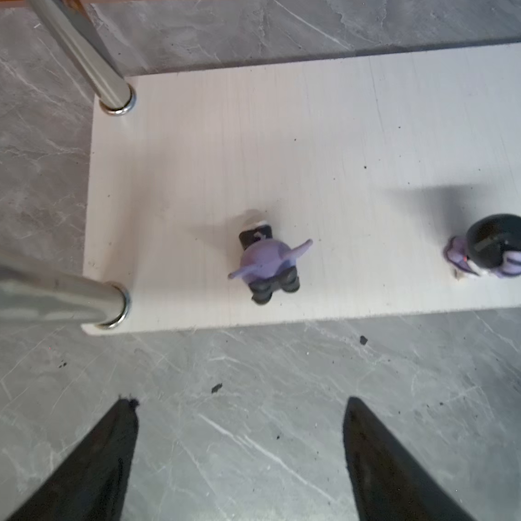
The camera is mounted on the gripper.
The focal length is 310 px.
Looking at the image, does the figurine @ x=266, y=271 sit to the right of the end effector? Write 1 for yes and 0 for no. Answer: 1
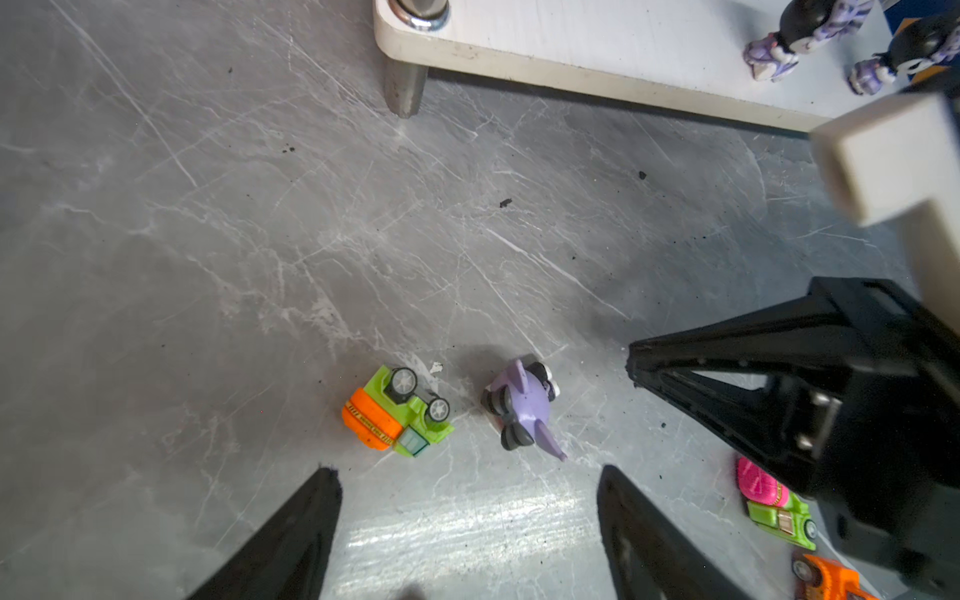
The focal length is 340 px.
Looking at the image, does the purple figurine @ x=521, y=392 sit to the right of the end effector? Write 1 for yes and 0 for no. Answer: 1
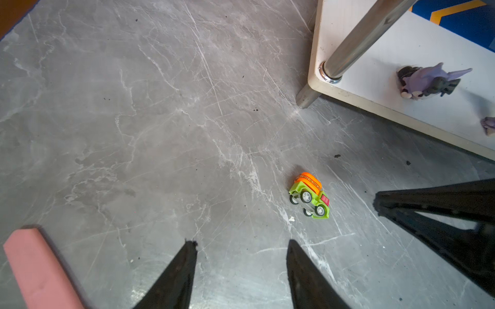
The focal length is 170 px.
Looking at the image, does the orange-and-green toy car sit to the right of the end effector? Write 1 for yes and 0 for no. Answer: 1
